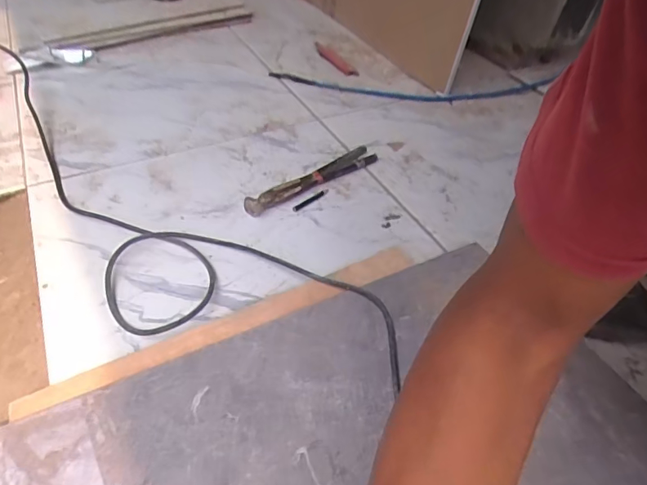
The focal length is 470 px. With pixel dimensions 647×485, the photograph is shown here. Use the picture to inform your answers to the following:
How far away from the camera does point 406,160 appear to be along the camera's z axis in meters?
0.80

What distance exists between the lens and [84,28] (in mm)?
1135

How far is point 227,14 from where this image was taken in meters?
1.19

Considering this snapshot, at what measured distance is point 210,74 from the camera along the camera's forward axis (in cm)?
105.1

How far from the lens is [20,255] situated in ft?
2.07

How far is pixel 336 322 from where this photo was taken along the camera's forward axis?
52.3 cm

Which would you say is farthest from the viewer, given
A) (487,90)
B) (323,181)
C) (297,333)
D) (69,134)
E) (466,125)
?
(487,90)

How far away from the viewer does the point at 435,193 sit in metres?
0.76

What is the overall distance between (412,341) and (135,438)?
11.33 inches

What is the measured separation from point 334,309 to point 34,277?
0.39 meters

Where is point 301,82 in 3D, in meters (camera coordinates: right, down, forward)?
(-0.047, -0.335, 0.981)

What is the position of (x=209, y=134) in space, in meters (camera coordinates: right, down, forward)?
(-0.205, -0.194, 0.839)

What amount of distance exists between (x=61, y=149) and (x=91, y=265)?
30.1 cm

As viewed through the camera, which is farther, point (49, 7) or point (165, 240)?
point (49, 7)

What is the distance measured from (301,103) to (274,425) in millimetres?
667

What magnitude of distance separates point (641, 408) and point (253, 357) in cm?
38.5

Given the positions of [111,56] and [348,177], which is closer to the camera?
[348,177]

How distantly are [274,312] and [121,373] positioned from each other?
170mm

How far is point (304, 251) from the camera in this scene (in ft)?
2.10

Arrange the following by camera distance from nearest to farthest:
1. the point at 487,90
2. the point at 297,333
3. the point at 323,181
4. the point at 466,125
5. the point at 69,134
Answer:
the point at 297,333 < the point at 323,181 < the point at 69,134 < the point at 466,125 < the point at 487,90

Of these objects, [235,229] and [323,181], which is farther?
[323,181]

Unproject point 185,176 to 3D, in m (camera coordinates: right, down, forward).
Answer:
(-0.216, -0.102, 0.728)

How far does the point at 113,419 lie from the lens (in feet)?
1.42
